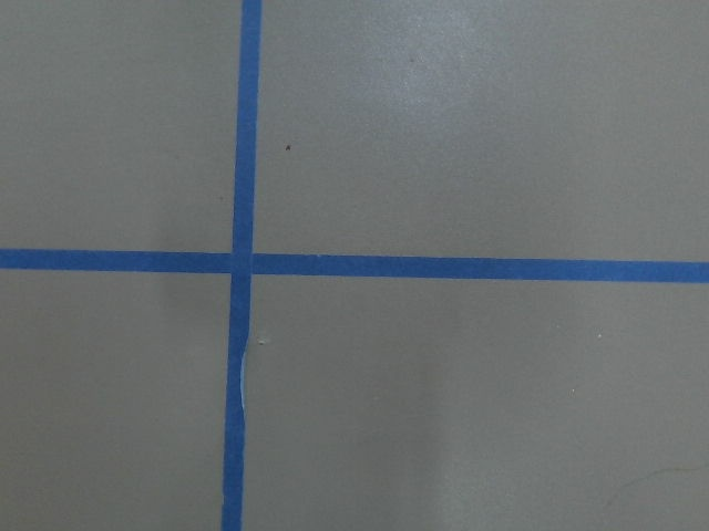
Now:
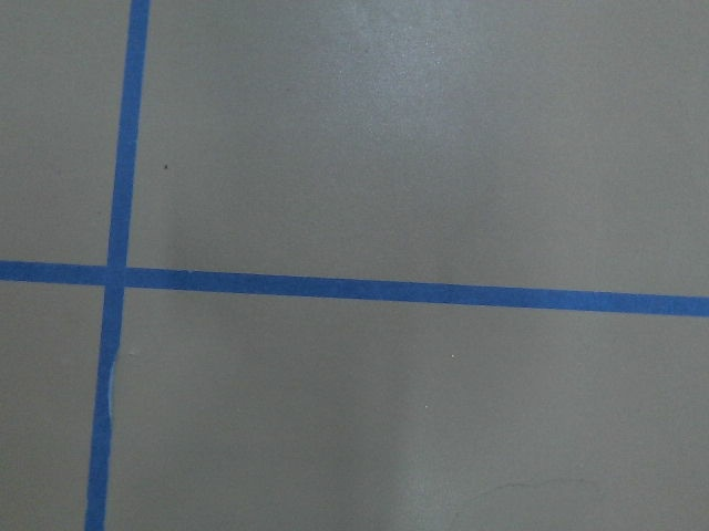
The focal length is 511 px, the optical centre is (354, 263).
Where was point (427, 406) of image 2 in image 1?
[571, 389]
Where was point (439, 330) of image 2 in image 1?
[581, 308]
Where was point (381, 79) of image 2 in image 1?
[507, 47]
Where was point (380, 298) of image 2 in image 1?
[517, 277]
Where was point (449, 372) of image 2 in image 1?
[593, 352]
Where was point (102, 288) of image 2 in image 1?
[229, 275]
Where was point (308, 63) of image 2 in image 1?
[430, 34]
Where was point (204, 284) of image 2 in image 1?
[332, 269]
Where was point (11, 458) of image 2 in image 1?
[144, 453]
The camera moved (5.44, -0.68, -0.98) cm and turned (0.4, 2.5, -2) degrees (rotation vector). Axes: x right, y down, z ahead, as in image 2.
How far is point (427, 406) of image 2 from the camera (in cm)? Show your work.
Same point in image 1: (571, 389)
Lens distortion: small
Without the rotation = (571, 389) rotated by (-0.4, -2.5, 2) degrees = (541, 398)
Parallax in x = 541 - 427 = 114 px
Pixels from centre = 541 - 354 = 187 px
Depth = (focal length * move right - pixels from centre * move ahead) / parallax = (511 * 5.44 - 187 * (-0.98)) / 114 = (2779.84 - (-183.26)) / 114 = 2963.1 / 114 = 26.0 cm
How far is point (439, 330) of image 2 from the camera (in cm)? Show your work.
Same point in image 1: (581, 308)
Lens distortion: small
Without the rotation = (581, 308) rotated by (-0.4, -2.5, 2) degrees = (553, 318)
Parallax in x = 553 - 439 = 114 px
Pixels from centre = 553 - 354 = 199 px
Depth = (focal length * move right - pixels from centre * move ahead) / parallax = (511 * 5.44 - 199 * (-0.98)) / 114 = (2779.84 - (-195.02)) / 114 = 2974.86 / 114 = 26.1 cm
